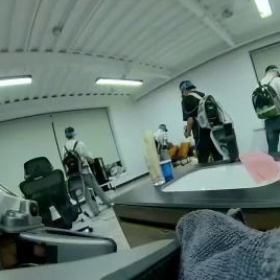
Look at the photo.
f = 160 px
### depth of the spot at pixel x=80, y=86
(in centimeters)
434.4cm

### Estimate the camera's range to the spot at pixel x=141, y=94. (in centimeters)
550.1cm

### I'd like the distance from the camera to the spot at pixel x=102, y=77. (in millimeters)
3426mm

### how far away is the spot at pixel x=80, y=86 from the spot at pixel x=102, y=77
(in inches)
47.6in

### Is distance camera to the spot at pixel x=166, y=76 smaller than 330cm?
Nope

